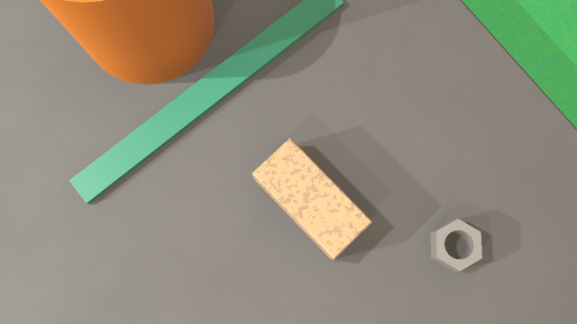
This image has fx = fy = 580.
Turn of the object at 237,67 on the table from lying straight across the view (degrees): 40
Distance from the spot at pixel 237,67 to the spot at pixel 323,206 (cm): 10
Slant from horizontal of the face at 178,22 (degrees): 90
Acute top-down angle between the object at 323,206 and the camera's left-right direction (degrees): 46
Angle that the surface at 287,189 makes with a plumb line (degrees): 90
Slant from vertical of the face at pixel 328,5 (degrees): 89
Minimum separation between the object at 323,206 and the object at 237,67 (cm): 5
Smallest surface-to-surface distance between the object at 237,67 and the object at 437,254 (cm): 14
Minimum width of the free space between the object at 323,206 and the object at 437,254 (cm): 4
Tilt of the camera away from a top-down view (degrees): 10
